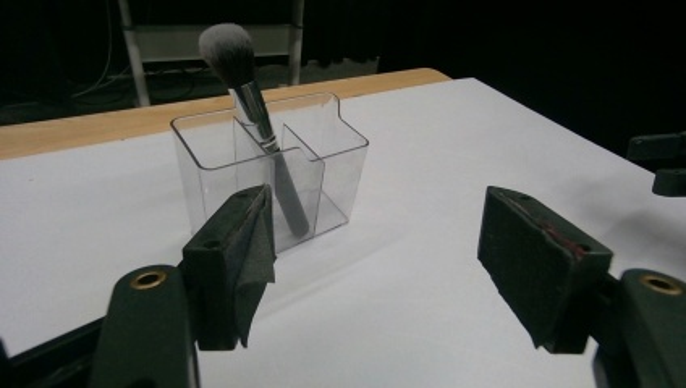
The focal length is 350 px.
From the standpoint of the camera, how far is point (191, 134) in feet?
0.772

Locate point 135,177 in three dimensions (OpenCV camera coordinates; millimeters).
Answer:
(-194, -16, 325)

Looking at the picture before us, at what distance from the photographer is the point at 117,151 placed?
0.348 metres

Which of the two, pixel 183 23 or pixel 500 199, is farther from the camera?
pixel 183 23

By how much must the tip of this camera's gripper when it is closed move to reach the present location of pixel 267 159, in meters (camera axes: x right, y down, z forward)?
(-0.055, -0.029, 0.099)

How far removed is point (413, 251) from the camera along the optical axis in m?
0.310

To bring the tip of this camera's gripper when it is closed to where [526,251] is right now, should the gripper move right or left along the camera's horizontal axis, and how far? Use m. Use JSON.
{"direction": "right", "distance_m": 0.032}

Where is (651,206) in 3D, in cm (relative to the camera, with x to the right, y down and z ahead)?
(37.9, 1.4, 43.0)

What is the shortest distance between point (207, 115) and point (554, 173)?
42.1 cm

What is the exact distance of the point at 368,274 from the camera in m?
0.284

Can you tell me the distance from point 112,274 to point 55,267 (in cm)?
3.8

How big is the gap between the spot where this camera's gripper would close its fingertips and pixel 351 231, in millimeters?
204

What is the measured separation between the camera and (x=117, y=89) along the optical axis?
178.5cm

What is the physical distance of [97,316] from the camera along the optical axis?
0.729ft

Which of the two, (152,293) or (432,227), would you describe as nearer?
(152,293)

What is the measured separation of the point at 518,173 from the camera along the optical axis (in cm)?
43.6

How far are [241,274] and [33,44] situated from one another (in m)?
1.637

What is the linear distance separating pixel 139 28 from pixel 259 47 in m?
0.536

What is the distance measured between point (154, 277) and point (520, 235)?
0.262 ft

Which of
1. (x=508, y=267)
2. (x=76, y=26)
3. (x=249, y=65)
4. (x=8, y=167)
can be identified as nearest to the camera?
(x=508, y=267)

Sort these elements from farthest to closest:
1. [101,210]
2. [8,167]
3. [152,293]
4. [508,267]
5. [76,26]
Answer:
[76,26], [8,167], [101,210], [508,267], [152,293]

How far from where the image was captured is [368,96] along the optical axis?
0.530m

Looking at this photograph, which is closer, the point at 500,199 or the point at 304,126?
the point at 500,199

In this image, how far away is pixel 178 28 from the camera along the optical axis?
1.472 m

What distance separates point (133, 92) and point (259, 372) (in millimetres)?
1983

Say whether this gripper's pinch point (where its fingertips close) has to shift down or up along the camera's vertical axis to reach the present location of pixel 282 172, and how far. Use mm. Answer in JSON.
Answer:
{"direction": "up", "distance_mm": 22}

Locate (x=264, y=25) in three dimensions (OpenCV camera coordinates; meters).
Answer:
(-0.382, -0.820, 1.692)
